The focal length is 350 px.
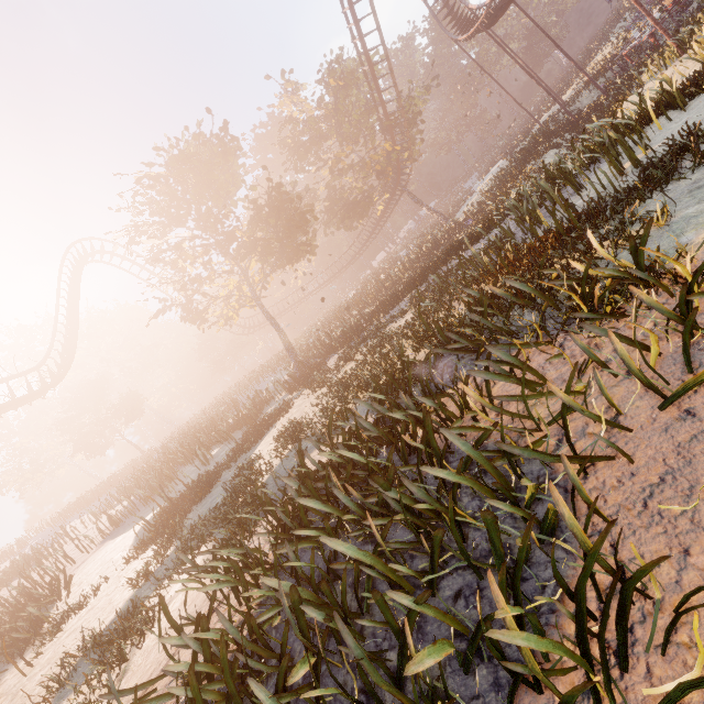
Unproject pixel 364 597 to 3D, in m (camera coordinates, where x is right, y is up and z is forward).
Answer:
(0.12, -2.24, 3.21)

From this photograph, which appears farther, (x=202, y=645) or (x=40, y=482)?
(x=40, y=482)

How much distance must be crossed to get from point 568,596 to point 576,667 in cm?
29

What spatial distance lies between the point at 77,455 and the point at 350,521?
63612mm

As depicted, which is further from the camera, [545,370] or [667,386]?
[545,370]

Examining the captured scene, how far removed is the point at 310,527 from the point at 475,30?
35632 mm

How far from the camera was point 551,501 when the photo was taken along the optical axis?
2.53 m

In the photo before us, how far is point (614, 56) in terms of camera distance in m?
27.4

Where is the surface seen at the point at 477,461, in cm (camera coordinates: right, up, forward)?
(99, -86, 275)

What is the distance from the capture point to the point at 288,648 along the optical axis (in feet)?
10.9

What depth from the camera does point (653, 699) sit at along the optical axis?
4.84ft

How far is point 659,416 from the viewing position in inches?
100

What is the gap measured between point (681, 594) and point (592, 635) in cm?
46

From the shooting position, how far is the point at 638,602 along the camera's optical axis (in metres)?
1.77

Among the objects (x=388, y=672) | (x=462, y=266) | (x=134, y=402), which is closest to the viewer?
(x=388, y=672)

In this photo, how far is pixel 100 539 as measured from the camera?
54.0 ft

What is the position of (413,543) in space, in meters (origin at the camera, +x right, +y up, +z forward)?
(0.53, -1.66, 3.05)

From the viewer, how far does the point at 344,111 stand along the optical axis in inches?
1316

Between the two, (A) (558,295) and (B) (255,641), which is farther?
(A) (558,295)

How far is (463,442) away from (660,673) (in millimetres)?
1528

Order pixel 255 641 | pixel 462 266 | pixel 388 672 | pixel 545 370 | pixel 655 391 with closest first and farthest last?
pixel 388 672 < pixel 655 391 < pixel 255 641 < pixel 545 370 < pixel 462 266

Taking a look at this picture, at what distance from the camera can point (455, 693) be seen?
2.04 meters

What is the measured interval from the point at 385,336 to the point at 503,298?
18.3 feet
